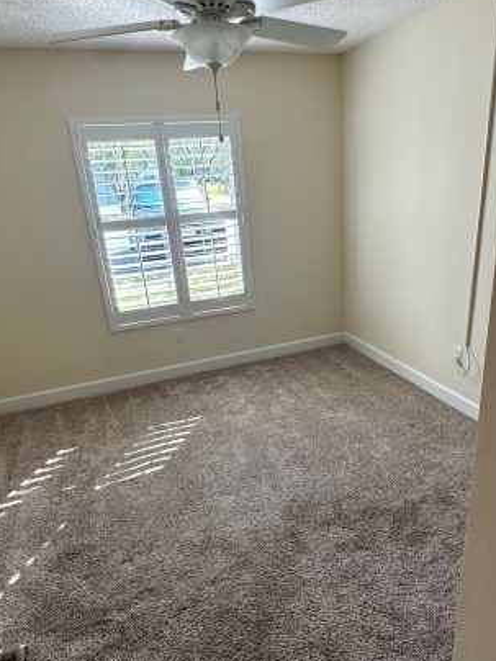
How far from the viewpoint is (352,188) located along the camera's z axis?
364 cm

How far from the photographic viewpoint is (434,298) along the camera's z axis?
298 cm

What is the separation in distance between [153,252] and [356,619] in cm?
272

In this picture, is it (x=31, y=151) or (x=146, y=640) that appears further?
(x=31, y=151)

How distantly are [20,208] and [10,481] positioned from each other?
1743mm

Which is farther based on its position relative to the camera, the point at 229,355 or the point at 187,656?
the point at 229,355

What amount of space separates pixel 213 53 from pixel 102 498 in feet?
7.01

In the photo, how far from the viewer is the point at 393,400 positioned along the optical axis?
308cm

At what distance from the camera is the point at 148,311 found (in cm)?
355

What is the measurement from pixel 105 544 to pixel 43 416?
152cm

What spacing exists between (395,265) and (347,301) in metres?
0.75

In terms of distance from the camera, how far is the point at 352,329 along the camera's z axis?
4.03 meters

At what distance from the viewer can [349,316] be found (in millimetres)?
4031

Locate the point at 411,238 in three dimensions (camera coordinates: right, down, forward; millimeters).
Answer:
(1158, -634, 3103)

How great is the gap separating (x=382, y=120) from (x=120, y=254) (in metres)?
2.09

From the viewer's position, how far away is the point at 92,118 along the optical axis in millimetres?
3118

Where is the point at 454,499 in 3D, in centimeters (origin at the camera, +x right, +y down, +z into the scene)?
(102, 84, 208)

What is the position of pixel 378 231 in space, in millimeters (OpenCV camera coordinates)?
(1025, -749, 3439)

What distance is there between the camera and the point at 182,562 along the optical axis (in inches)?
75.6

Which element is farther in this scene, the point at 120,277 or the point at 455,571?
the point at 120,277

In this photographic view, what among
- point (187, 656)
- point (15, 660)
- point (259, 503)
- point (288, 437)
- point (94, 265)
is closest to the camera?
point (15, 660)

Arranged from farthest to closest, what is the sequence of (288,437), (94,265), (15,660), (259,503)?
(94,265)
(288,437)
(259,503)
(15,660)

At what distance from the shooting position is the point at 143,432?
2.97 m
